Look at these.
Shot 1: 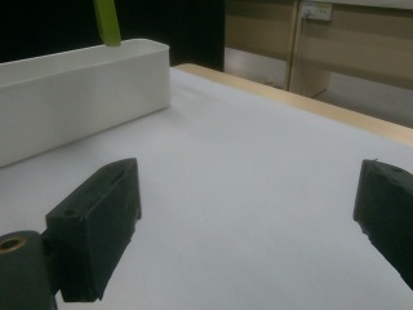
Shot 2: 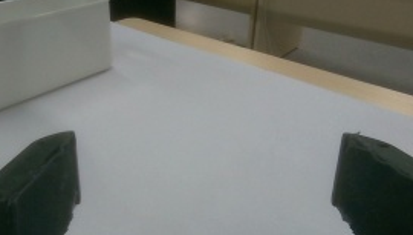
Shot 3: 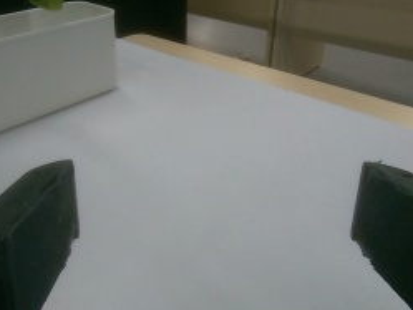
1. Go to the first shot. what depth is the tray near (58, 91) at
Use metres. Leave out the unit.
0.347
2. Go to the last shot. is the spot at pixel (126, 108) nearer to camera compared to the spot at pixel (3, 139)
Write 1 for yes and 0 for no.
0
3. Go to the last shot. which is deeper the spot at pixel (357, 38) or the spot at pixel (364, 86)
spot at pixel (364, 86)
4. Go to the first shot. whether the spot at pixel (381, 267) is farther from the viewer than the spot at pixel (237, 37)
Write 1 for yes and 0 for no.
0
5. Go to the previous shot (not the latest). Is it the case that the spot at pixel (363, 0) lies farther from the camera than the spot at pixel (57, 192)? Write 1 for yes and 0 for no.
1
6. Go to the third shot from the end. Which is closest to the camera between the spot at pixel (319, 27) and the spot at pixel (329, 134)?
spot at pixel (329, 134)
